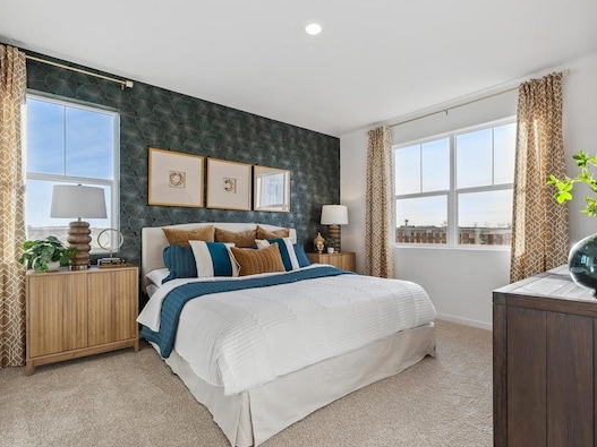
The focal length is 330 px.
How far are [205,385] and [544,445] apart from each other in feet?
5.48

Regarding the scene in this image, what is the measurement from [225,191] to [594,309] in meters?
3.58

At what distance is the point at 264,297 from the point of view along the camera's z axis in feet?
7.24

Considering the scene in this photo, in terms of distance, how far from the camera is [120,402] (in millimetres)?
2056

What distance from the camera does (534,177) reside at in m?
3.17

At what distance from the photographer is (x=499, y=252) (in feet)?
11.6

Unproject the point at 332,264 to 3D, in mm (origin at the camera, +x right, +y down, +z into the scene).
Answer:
(469, 565, 4513)

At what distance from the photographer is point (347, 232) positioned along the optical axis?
16.8 feet

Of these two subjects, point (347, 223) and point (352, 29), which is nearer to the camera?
point (352, 29)

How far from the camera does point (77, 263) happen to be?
8.92 ft

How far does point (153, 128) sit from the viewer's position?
136 inches

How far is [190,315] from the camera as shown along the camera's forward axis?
82.2 inches

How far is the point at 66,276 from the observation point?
2549mm

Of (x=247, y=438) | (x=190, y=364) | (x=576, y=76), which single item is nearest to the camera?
(x=247, y=438)

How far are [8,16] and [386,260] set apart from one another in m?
4.34

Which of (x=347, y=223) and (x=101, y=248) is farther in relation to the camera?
(x=347, y=223)

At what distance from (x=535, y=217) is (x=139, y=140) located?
3.99m

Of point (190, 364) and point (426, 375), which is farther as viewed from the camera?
point (426, 375)

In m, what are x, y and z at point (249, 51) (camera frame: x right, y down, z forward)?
(-0.41, -1.45, 2.77)

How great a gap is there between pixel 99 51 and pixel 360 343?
3.15 metres

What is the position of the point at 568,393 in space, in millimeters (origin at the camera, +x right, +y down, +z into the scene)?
(777, 490, 942)

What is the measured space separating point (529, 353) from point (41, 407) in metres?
2.59

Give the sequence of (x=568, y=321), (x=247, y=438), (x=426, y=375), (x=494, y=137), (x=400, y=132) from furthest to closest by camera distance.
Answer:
(x=400, y=132)
(x=494, y=137)
(x=426, y=375)
(x=247, y=438)
(x=568, y=321)
